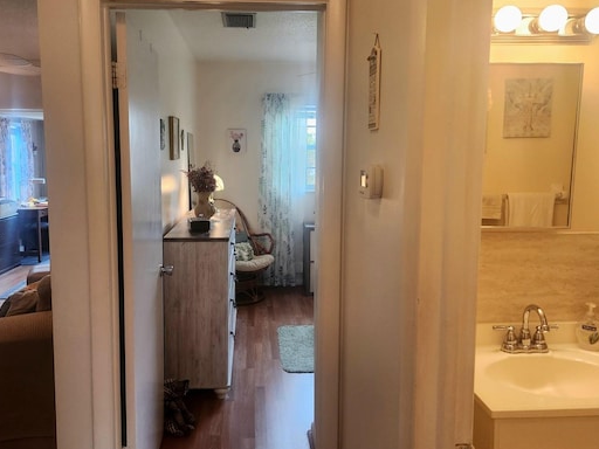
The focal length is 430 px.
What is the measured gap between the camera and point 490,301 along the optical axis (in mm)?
1579

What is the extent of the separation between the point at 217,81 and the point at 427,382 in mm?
4426

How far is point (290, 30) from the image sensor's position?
3588mm

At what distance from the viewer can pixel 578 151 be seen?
61.1 inches

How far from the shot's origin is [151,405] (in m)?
2.01

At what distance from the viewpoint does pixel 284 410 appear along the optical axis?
8.69 ft

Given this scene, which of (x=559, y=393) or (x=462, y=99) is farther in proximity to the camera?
(x=559, y=393)

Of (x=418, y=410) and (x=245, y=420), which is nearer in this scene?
(x=418, y=410)

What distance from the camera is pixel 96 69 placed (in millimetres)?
1427

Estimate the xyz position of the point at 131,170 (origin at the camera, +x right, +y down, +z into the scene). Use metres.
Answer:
(-0.64, -0.21, 1.60)

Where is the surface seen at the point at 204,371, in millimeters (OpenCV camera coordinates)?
(-597, 911, 2704)

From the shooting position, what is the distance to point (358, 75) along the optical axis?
139 cm

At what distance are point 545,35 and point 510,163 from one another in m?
0.44

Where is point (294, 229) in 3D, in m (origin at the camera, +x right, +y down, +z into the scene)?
(-0.07, 0.06, 4.94)

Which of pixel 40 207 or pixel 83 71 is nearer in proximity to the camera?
pixel 83 71

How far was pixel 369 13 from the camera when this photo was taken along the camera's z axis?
4.14 feet

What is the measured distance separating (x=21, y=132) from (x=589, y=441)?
8.43 m

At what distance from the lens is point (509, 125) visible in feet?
5.06

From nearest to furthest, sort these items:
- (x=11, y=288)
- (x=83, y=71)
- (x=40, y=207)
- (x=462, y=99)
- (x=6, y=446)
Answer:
1. (x=462, y=99)
2. (x=83, y=71)
3. (x=6, y=446)
4. (x=11, y=288)
5. (x=40, y=207)

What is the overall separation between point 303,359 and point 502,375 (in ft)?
6.48

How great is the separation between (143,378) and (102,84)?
3.98 ft

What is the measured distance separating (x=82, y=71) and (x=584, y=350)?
198 centimetres

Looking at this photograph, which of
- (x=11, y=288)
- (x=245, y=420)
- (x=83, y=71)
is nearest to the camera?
(x=83, y=71)
